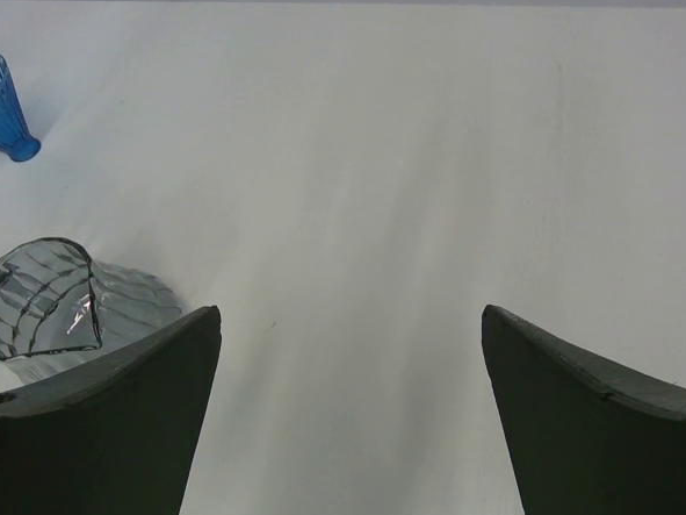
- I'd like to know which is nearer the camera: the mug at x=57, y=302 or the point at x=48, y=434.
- The point at x=48, y=434.
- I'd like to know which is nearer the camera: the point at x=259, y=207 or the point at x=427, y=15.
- The point at x=259, y=207.
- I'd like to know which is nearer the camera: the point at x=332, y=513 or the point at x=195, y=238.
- The point at x=332, y=513.
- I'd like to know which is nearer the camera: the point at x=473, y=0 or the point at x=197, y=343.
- The point at x=197, y=343.
